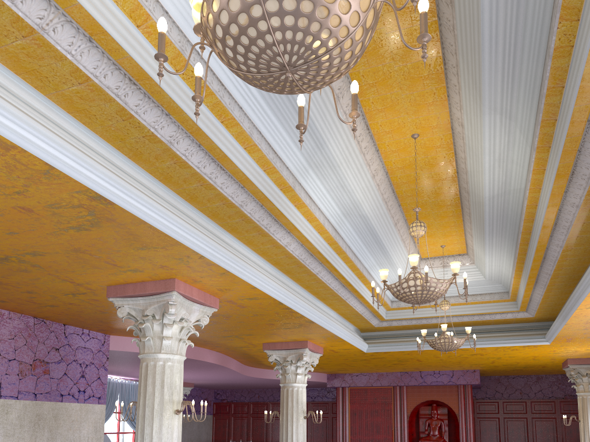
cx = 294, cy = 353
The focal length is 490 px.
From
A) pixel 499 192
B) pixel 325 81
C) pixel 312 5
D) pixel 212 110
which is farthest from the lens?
pixel 499 192

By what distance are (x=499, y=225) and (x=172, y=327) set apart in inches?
195

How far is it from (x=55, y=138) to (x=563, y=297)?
8498 mm

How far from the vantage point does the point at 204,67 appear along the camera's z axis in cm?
380

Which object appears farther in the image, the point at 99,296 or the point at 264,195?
the point at 99,296

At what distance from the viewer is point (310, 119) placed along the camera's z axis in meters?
4.81

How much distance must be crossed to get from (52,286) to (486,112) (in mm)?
5431

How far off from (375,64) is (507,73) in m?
1.26

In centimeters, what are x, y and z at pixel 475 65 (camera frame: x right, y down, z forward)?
(153, -244, 418)

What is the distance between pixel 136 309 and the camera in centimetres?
633

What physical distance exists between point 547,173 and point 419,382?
37.6 ft

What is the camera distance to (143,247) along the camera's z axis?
4.93 m

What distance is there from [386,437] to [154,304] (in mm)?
11929

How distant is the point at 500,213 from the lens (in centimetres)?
687

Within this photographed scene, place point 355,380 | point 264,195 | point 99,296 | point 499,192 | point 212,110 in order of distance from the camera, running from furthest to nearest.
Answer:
point 355,380, point 99,296, point 499,192, point 264,195, point 212,110

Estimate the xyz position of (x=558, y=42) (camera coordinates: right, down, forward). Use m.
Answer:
(1.81, -2.13, 3.38)

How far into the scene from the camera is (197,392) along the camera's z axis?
20.2m

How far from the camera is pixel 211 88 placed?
3.88 m

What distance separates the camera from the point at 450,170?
22.0ft

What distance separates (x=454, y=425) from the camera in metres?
16.3

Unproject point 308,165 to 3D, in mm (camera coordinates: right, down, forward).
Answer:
(153, -2134, 5593)

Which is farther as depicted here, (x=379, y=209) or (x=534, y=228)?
(x=379, y=209)

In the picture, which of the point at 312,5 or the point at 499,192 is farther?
the point at 499,192
